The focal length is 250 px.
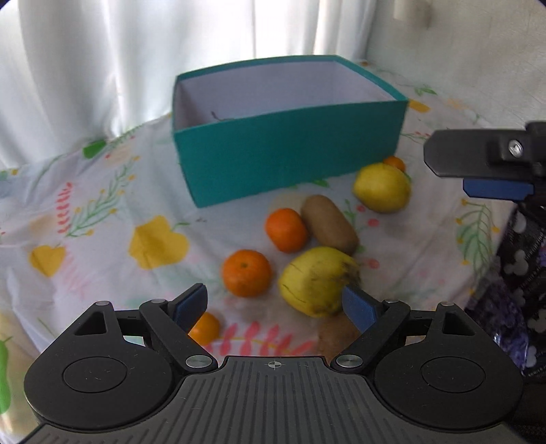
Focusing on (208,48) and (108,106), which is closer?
(108,106)

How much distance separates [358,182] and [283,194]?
0.092 metres

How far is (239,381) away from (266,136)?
23.2 centimetres

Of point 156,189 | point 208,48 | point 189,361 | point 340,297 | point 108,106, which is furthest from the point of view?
point 208,48

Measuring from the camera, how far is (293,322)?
0.705 ft

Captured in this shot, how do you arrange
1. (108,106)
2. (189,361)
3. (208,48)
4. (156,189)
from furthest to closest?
(208,48) > (108,106) > (156,189) > (189,361)

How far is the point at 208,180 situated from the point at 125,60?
31.5cm

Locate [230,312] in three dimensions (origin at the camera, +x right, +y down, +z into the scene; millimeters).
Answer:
(-39, 79, 221)

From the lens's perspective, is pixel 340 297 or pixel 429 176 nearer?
pixel 340 297

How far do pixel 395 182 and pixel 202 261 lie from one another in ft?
0.724

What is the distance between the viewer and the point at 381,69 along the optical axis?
2.082 ft

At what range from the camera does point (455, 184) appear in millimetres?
319

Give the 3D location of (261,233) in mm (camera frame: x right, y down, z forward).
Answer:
(-13, 9, 275)

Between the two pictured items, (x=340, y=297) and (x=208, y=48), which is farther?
(x=208, y=48)

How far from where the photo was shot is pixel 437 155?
0.276 feet

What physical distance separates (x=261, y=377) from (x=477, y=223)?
14.36 inches

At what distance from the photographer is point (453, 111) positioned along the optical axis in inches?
19.15

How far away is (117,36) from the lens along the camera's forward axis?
0.279 m

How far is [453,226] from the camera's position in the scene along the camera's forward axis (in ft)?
0.894

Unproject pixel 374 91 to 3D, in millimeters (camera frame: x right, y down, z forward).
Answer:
(154, -204, 326)

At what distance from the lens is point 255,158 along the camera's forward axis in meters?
0.265

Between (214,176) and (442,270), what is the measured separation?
27.4 cm

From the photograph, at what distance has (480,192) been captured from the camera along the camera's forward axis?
0.468 ft
